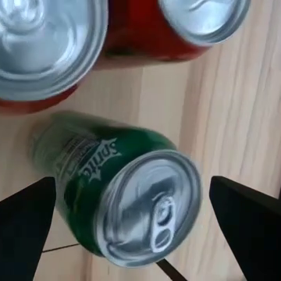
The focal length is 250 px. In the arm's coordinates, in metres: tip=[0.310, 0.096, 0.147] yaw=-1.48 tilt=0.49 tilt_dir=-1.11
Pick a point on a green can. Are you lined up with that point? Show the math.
Green can: pixel (122, 198)
Spot straight below the gripper: (136, 184)
Error right in the picture ≈ -0.012 m
Error up in the picture ≈ 0.000 m
Picture right, in the arm's axes = (cos(yaw), sin(yaw)) = (cos(-1.48), sin(-1.48)) = (0.091, -0.996)
Picture up, in the arm's axes = (-sin(yaw), cos(yaw)) = (0.996, 0.091)
Move = error right · picture right + error up · picture up = -0.012 · (0.091, -0.996) + 0.000 · (0.996, 0.091) = (-0.001, 0.012) m
Target = tip + move = (0.310, 0.096) + (-0.001, 0.012) = (0.309, 0.108) m
Distance to move = √((-0.001)² + 0.012²) = 0.012 m
Lined up (within 0.02 m)? 0.012 < 0.02, so yes
